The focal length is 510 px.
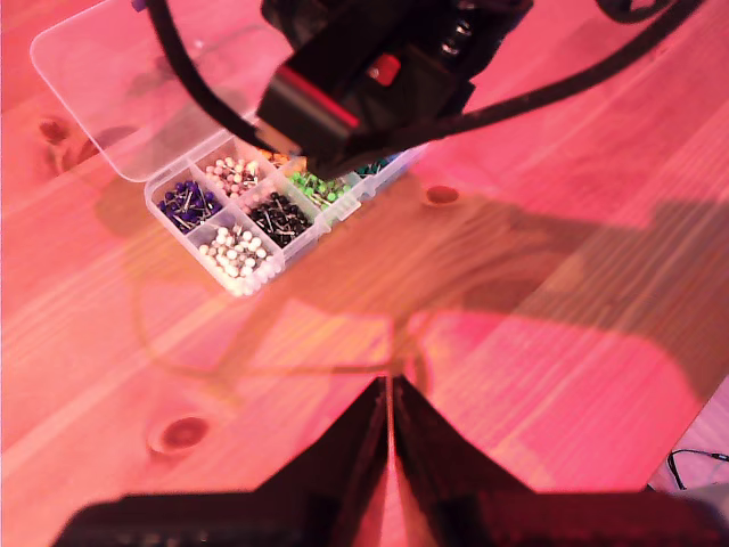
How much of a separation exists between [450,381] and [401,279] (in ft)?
0.164

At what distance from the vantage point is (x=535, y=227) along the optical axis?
25.3 centimetres

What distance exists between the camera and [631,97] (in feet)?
0.962

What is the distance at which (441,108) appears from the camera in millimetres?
133

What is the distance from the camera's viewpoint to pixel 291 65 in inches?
3.64

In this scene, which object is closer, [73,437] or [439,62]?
[439,62]

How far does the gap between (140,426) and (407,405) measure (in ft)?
0.435

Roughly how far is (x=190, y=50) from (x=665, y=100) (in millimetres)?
264

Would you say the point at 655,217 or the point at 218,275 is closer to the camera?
the point at 218,275

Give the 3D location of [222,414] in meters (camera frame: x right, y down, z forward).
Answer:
(-0.059, 0.053, 0.203)

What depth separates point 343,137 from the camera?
0.305ft

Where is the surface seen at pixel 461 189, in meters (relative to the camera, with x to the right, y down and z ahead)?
(0.045, -0.045, 0.257)

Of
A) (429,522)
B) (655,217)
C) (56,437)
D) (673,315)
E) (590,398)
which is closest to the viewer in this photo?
(429,522)

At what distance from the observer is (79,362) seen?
0.205m

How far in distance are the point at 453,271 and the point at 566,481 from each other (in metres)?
0.099

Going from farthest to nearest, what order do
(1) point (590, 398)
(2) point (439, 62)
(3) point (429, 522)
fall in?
1. (1) point (590, 398)
2. (2) point (439, 62)
3. (3) point (429, 522)

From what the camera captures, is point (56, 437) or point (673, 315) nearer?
point (56, 437)

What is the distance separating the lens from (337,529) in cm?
7.1

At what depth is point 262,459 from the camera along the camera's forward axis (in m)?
0.198

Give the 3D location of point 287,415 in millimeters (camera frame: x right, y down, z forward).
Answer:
(-34, 54, 206)

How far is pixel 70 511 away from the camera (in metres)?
0.185

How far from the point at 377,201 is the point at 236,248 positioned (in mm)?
71
